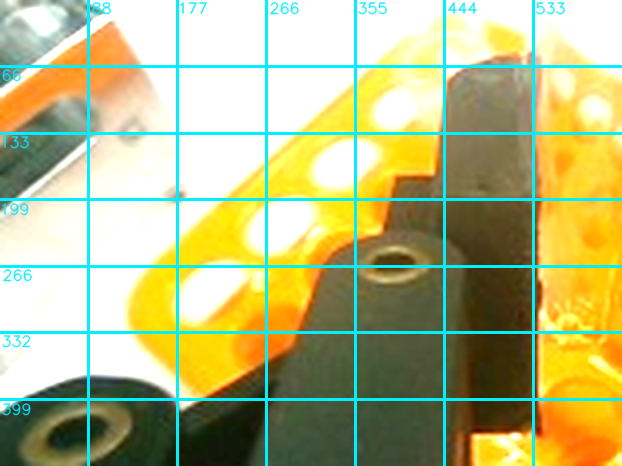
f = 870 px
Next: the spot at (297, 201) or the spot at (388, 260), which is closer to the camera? The spot at (388, 260)
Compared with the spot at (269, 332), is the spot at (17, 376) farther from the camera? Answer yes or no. Yes
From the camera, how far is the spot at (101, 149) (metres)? 0.273 meters
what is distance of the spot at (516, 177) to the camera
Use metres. 0.078 meters
